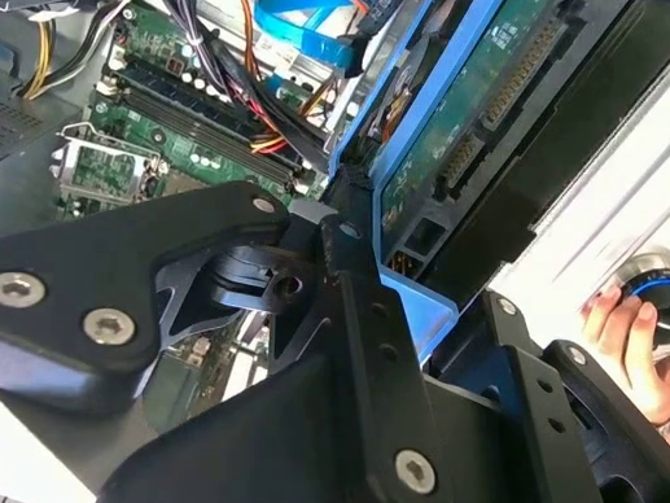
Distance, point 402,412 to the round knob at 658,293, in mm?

427 mm

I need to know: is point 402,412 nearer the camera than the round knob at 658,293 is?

yes

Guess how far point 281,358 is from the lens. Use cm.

10.7 cm

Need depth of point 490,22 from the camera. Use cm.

12.0 cm

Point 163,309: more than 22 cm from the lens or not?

no

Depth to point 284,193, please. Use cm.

40.5 cm

